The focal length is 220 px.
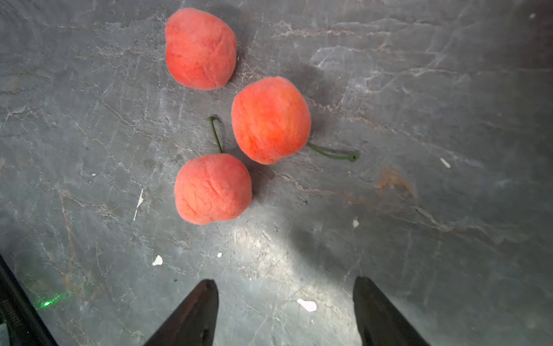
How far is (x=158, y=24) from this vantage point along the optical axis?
0.176 meters

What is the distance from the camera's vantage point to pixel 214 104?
0.514 ft

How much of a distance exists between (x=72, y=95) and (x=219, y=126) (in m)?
0.169

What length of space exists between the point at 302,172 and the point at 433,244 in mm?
76

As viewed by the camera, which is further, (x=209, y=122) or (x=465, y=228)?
(x=209, y=122)

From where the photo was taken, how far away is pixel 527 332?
3.83 inches

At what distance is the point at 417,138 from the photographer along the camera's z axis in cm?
11.2

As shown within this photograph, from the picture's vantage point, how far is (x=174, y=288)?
169mm

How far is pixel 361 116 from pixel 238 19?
0.348ft

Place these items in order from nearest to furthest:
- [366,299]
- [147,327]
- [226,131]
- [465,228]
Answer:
[366,299] < [465,228] < [226,131] < [147,327]

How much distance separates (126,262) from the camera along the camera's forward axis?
187 mm

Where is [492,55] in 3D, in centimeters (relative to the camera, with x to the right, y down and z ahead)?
(10.4, -5.3, 10.0)

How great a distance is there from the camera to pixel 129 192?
0.186m

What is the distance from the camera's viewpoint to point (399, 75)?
0.114 metres

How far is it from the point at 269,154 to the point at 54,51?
269 mm

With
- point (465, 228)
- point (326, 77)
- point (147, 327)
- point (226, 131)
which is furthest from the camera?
point (147, 327)

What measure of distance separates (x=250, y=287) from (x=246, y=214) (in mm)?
44

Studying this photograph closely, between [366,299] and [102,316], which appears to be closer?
[366,299]

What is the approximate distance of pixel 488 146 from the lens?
101 mm

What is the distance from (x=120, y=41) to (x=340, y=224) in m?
0.227

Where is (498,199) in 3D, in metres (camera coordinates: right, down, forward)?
(0.104, 0.012, 0.100)

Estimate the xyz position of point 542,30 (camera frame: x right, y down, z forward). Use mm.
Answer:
(121, -61, 93)
